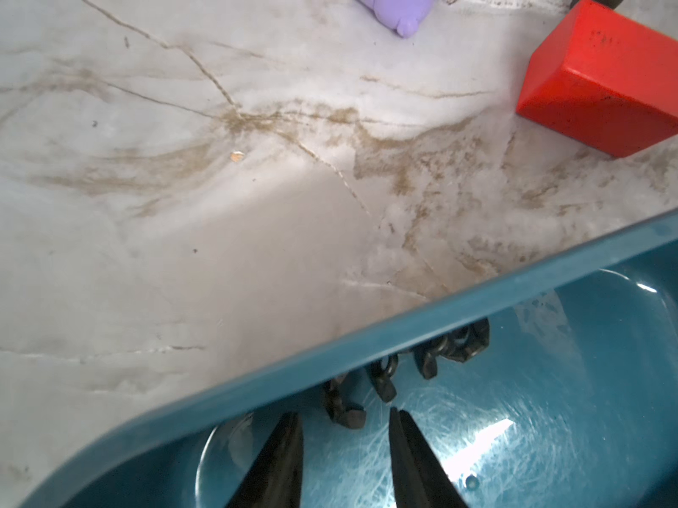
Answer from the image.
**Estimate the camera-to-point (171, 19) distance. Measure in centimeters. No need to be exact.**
12cm

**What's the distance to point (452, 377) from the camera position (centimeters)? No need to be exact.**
11cm

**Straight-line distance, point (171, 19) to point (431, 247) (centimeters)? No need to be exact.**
14cm

